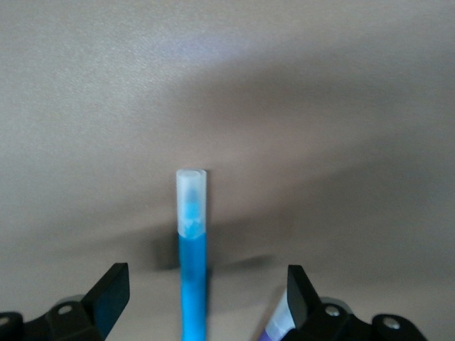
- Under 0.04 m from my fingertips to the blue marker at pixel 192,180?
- No
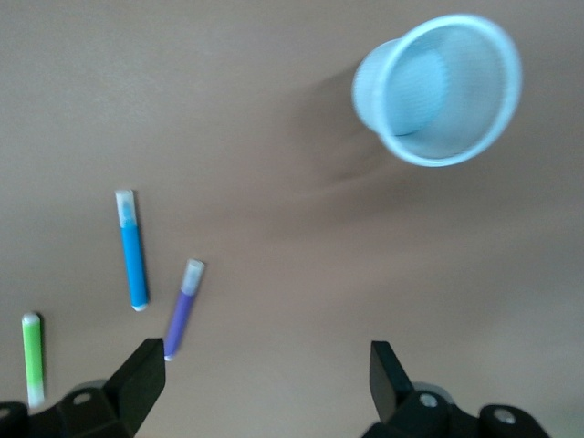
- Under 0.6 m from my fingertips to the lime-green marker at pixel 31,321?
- Yes
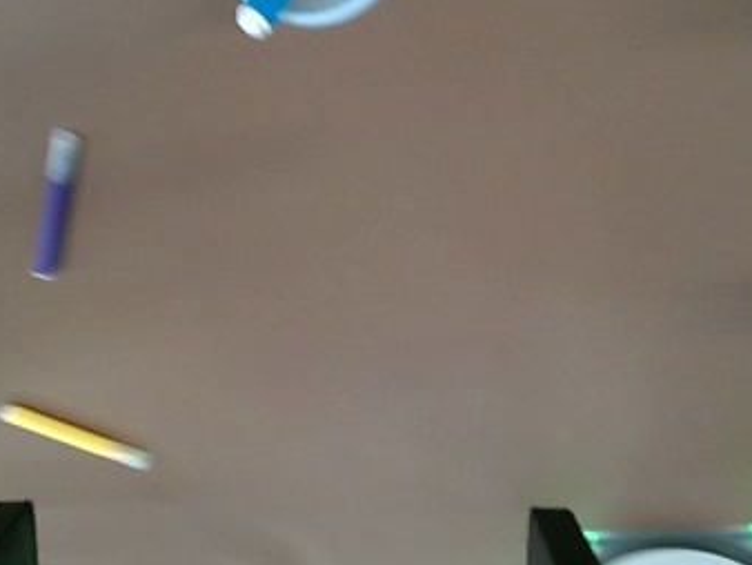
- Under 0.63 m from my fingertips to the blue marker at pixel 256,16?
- Yes
